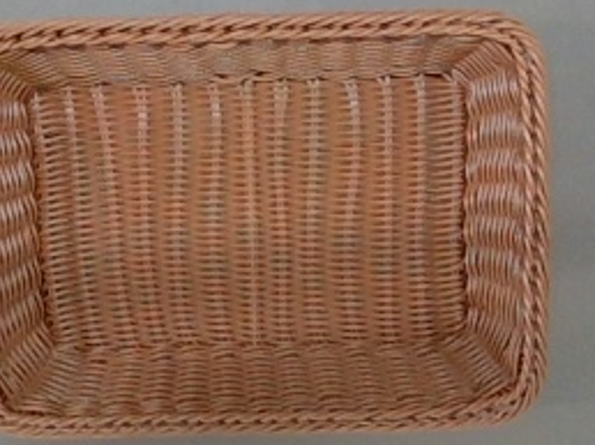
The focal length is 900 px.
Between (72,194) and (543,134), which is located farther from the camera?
(72,194)

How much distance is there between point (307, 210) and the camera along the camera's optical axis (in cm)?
57.3

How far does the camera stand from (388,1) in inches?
21.75

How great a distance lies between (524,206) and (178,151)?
8.38 inches

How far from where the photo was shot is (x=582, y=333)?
1.961 feet

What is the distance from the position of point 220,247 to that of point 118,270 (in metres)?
0.067

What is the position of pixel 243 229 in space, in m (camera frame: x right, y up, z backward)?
(-0.035, -0.004, -0.574)

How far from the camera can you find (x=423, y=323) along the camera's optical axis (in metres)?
0.590

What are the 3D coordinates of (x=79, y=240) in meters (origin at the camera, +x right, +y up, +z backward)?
(-0.140, -0.011, -0.572)

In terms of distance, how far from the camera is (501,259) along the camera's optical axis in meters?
0.548

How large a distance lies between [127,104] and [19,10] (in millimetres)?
90

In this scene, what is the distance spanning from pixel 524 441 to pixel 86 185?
0.335 meters

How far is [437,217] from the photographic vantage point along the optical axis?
0.576 m

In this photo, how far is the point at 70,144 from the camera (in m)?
0.558

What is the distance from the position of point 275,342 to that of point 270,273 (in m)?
0.047

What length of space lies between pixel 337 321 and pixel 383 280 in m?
0.040

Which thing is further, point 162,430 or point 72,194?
point 72,194

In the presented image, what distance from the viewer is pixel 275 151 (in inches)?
22.19

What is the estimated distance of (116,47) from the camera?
1.632ft

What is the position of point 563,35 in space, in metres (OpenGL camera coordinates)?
(0.166, 0.118, -0.559)
